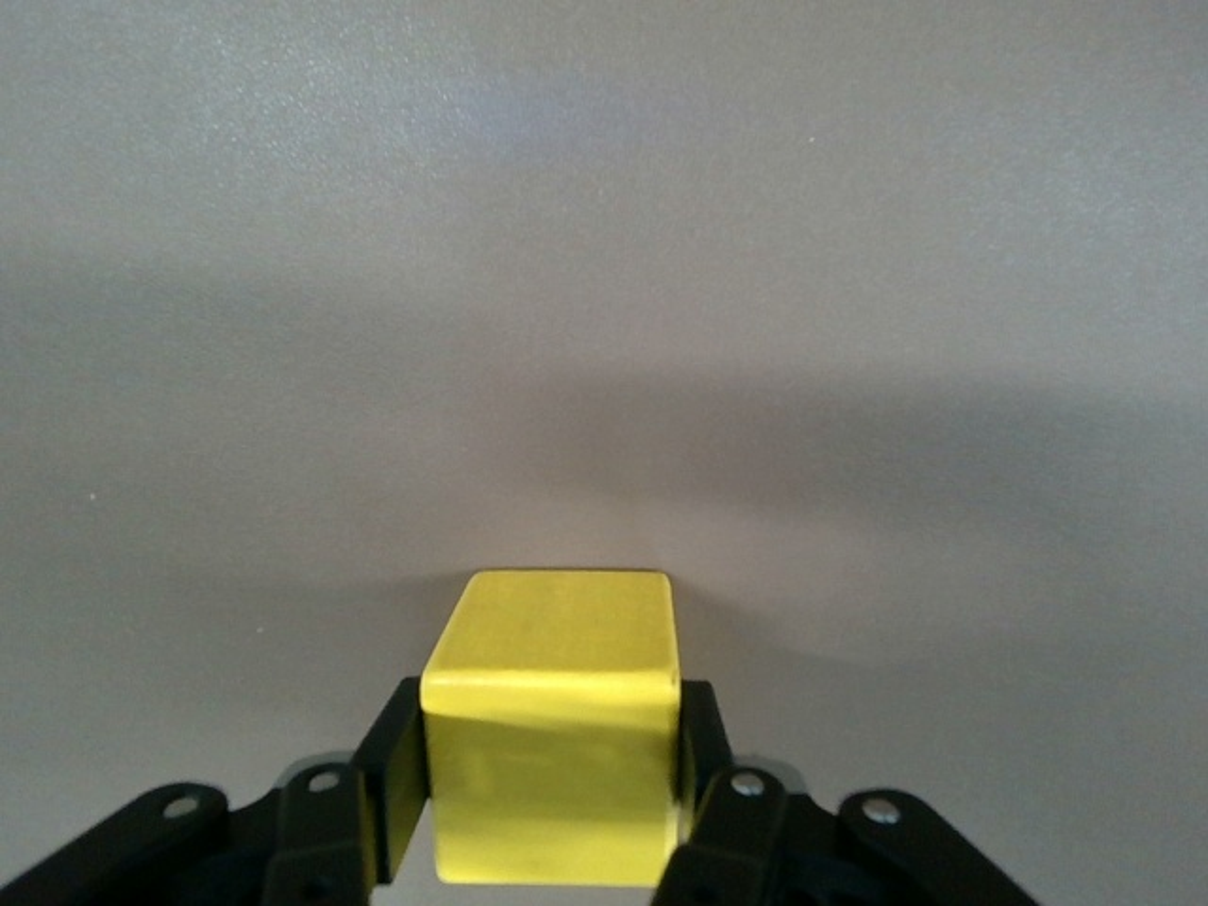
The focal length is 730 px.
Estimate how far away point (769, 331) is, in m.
0.164
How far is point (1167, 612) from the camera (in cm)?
17.8
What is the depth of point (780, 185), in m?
0.156
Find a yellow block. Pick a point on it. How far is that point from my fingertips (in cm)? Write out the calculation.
Where the fingertips would meet: at (560, 721), depth ~ 16.4 cm
Yellow block: at (552, 746), depth ~ 13.8 cm
Forward = object depth - fingertip depth = 13.8 - 16.4 = -2.6 cm
Right of the fingertips ~ 0.0 cm
Down from the fingertips ~ -0.5 cm
Distance = sqrt(forward**2 + right**2 + down**2) = sqrt((-2.6)**2 + 0.0**2 + (-0.5)**2) = 2.6 cm
